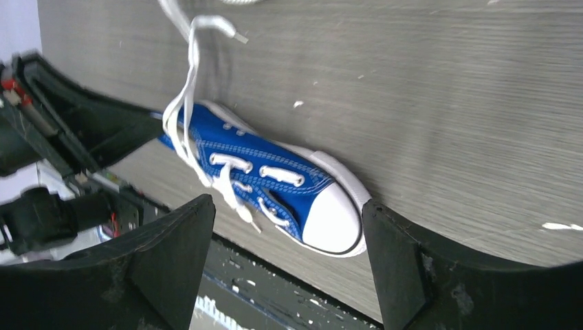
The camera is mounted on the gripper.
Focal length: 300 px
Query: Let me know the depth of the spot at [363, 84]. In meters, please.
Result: 0.260 meters.
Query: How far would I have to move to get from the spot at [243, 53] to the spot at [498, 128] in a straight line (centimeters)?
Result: They're about 24.8 centimeters apart.
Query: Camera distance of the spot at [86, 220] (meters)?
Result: Approximately 0.478 meters.
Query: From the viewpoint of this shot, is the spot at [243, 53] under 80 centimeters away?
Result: yes
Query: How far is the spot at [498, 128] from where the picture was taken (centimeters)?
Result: The spot at [498, 128] sits about 21.5 centimeters away.
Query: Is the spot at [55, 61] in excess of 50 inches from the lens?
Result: no
